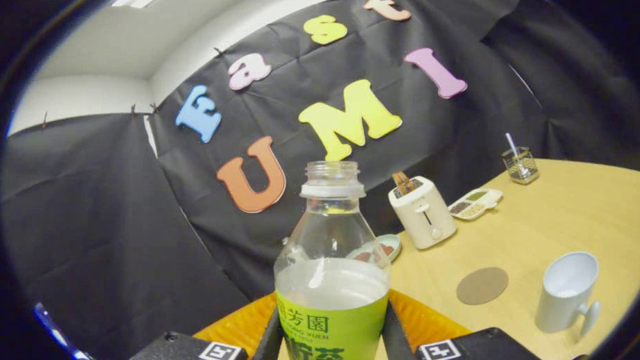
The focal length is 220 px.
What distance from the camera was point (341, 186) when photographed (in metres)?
0.108

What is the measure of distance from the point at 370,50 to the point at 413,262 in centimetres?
96.0

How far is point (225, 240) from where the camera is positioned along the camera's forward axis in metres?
0.909

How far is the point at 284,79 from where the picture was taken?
0.909 metres

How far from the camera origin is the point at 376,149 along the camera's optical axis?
811mm

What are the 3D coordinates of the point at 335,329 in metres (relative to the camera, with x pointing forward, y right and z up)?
(0.082, 0.007, -0.080)

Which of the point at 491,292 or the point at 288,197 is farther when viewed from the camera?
the point at 288,197

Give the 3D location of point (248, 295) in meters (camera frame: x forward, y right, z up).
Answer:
(0.890, -0.349, -0.615)

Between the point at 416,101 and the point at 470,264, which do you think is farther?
the point at 416,101

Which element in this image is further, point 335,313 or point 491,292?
point 491,292

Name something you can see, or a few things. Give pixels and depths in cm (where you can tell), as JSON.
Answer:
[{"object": "clear holder", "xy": [521, 165]}, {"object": "small dish", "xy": [387, 247]}, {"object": "white cup", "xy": [566, 292]}, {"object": "tray", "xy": [475, 203], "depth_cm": 55.5}, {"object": "orange mat", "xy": [425, 322], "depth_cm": 8.1}, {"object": "cream toaster", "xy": [422, 212], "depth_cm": 48.9}]

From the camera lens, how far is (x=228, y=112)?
3.180 ft

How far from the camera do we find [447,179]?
29.17 inches

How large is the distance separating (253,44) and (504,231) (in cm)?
137.9

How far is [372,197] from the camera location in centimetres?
80.9

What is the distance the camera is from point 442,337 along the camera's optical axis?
64 millimetres

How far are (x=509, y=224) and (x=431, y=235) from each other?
0.686ft

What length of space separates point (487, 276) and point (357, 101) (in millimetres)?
797
